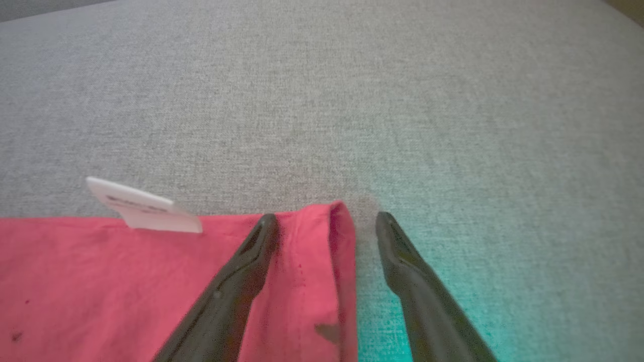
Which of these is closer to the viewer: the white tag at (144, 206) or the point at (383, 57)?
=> The white tag at (144, 206)
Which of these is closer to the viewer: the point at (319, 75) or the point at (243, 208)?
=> The point at (243, 208)
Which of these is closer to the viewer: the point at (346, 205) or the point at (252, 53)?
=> The point at (346, 205)
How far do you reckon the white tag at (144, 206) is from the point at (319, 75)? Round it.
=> ~11 cm
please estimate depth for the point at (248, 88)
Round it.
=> ~13 cm
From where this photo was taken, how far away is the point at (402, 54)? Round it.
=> ~14 cm
